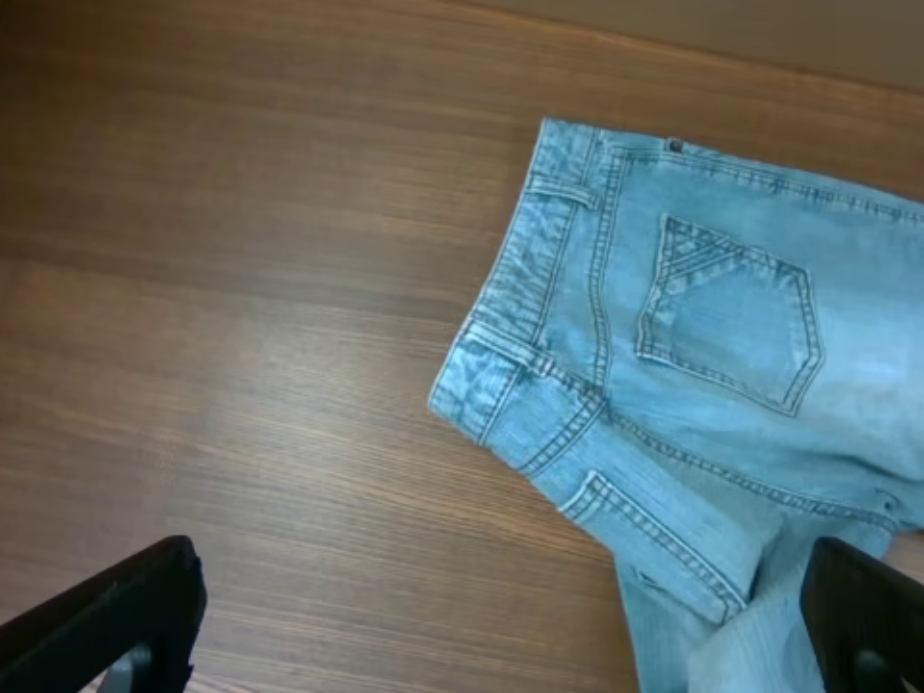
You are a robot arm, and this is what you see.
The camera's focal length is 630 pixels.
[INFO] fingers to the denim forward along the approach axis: 30.0 cm
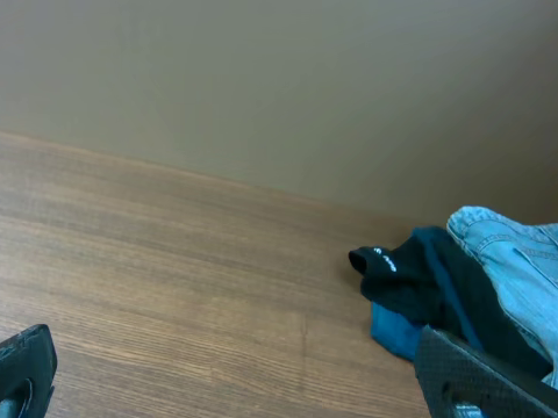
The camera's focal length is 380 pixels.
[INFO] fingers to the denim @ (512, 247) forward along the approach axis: 26.6 cm
